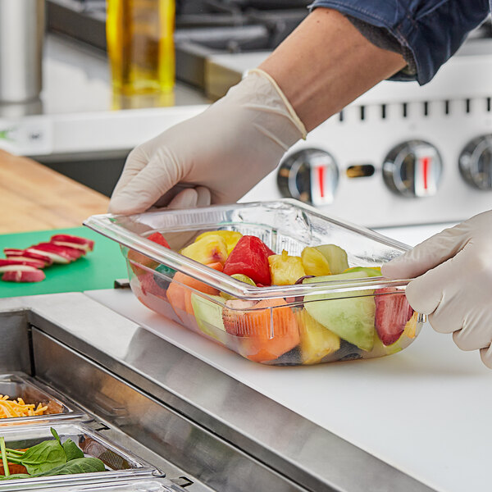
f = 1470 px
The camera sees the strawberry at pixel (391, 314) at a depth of 114.9 cm.
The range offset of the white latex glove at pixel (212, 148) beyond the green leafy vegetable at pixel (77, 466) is 35.0 cm.
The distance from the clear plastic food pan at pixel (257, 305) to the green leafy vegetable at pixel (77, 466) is 18.2 cm.
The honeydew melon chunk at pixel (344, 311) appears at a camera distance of 112.6 cm.
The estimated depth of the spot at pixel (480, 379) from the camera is 115.8 cm.
